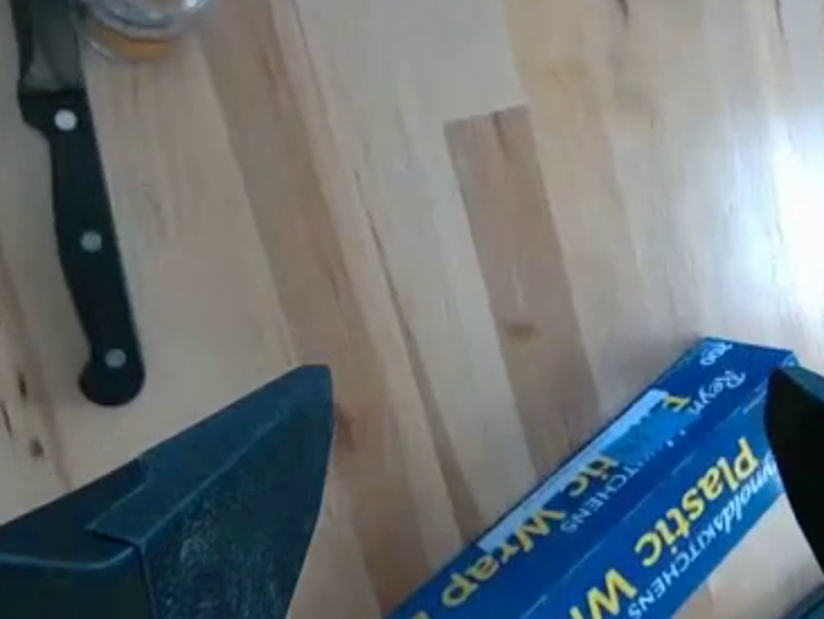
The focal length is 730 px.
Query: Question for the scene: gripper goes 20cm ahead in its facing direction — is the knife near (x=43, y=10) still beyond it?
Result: No
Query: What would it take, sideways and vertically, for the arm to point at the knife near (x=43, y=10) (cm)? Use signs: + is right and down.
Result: -15.2, -5.2
